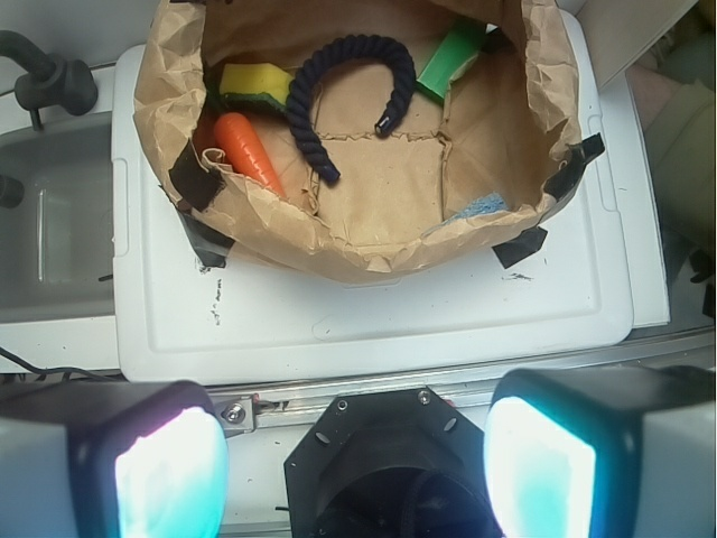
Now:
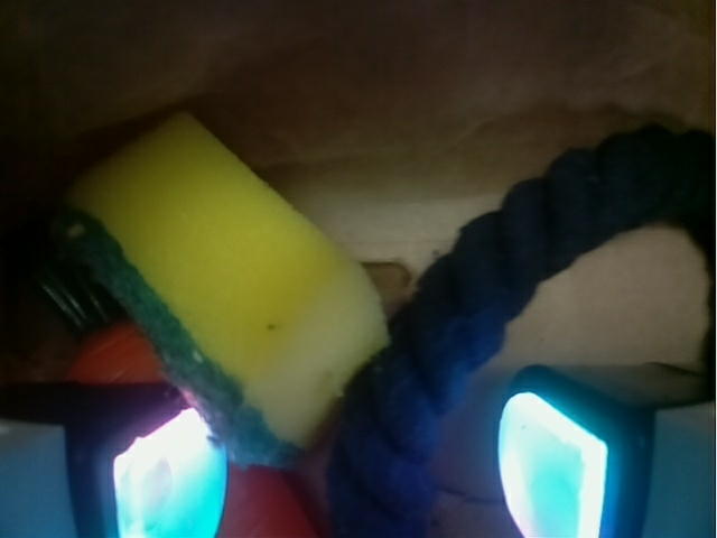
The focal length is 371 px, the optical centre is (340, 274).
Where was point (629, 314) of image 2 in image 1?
[366, 86]
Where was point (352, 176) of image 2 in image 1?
[290, 51]
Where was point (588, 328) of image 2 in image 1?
[355, 90]
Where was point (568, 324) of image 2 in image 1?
[349, 89]
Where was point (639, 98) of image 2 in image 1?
[363, 28]
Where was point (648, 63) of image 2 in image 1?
[363, 18]
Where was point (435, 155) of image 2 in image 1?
[311, 45]
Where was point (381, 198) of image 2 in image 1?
[298, 58]
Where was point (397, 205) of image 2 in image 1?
[302, 59]
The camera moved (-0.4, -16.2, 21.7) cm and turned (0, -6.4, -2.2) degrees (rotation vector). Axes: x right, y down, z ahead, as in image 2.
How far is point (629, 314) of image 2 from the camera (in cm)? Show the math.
Match in image 1: (366, 86)
Lens distortion: too large to triangulate
Estimated depth ≈ 7.8 cm
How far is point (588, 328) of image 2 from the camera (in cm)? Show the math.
Match in image 1: (355, 90)
Lens distortion: too large to triangulate
Estimated depth ≈ 7.9 cm
